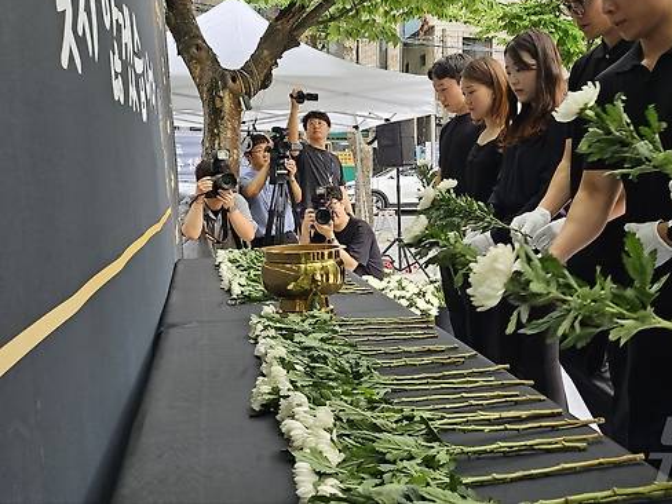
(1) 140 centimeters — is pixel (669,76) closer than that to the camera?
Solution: no
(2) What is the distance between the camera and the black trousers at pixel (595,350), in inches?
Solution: It's roughly 137.5 inches from the lens.
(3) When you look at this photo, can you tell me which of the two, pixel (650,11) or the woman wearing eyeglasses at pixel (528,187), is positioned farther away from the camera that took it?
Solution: The woman wearing eyeglasses at pixel (528,187) is further away.
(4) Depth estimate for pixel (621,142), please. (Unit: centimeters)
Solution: Roughly 223.8 centimeters from the viewpoint.
